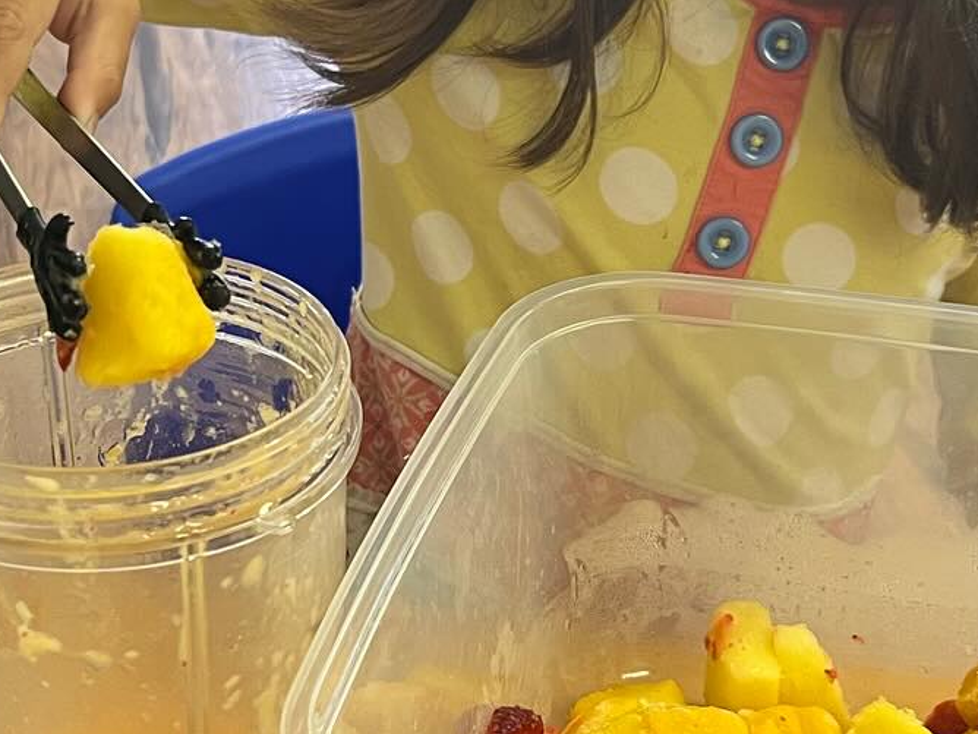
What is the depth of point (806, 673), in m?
0.648
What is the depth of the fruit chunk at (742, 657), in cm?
64.8
